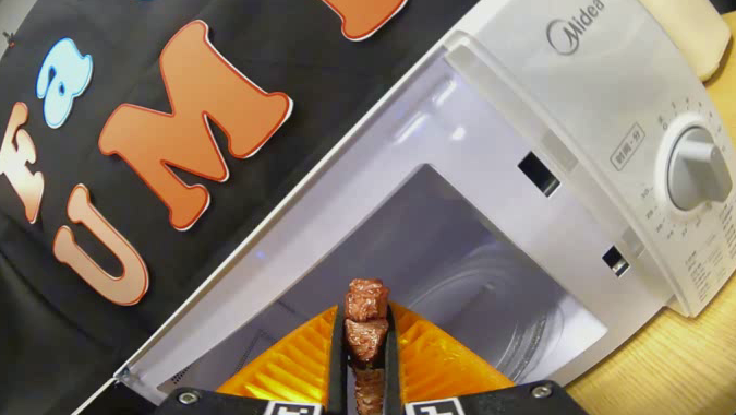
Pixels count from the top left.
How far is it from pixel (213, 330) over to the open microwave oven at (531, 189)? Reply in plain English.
Roughly 18.3cm.

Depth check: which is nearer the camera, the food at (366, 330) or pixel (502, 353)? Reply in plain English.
Looks like the food at (366, 330).

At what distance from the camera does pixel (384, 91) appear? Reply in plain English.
It's about 62.3cm away.

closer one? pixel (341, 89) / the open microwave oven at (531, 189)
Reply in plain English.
The open microwave oven at (531, 189) sits closer.

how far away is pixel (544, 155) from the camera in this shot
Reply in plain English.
It's roughly 13.4cm from the lens.

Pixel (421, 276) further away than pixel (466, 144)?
yes

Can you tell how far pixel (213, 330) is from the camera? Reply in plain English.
Roughly 17.1cm from the viewpoint.

